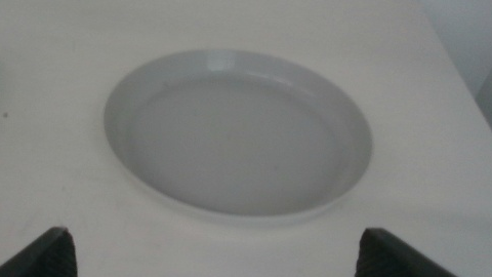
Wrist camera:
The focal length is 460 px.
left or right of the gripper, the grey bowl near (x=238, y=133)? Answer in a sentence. Relative to the gripper, the grey bowl near (x=238, y=133) is on the right.
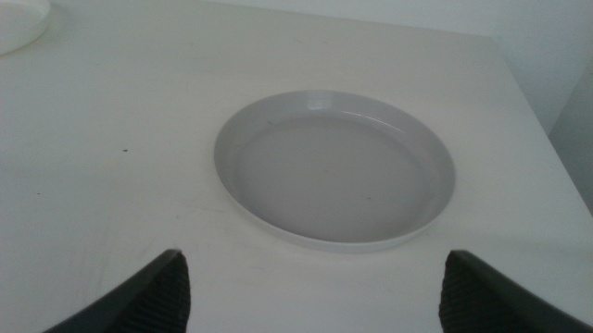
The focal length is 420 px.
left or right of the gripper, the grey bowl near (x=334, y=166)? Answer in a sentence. Relative to the gripper, the grey bowl near (x=334, y=166) is on the right.
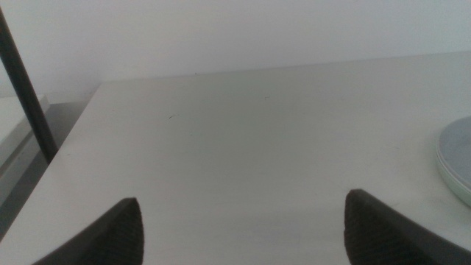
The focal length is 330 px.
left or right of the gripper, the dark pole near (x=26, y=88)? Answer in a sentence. Relative to the gripper, the dark pole near (x=26, y=88) is on the left.
